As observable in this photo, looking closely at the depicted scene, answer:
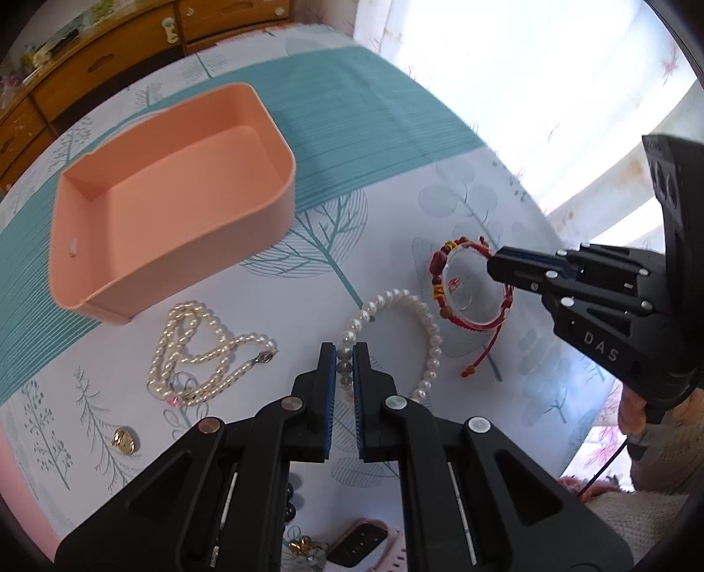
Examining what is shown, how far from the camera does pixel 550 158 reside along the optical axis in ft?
0.850

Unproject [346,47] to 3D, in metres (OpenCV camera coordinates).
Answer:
(0.002, -0.318, 0.275)

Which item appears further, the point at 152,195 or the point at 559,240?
the point at 559,240

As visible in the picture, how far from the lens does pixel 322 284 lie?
16.6 cm

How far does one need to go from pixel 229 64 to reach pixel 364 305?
330 mm

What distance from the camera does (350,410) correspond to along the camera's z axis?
5.64 inches

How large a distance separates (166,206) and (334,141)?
14.4cm

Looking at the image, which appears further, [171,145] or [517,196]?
[517,196]

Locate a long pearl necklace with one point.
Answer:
(198, 352)

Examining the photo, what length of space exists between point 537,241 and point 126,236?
1.140 ft

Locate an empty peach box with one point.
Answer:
[176,198]

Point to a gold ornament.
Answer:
[304, 548]

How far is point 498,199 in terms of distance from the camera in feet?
0.695

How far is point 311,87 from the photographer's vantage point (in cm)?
23.0

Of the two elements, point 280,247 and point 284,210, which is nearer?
point 284,210

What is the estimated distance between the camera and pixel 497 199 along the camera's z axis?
212 mm

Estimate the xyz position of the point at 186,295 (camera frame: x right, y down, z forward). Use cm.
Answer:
(-10.1, 1.2, 15.0)

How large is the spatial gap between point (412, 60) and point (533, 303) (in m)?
0.470

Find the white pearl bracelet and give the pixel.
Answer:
[434,348]

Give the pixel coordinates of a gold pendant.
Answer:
(123,440)

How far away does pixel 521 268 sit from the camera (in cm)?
12.7

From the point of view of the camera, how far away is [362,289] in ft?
0.551
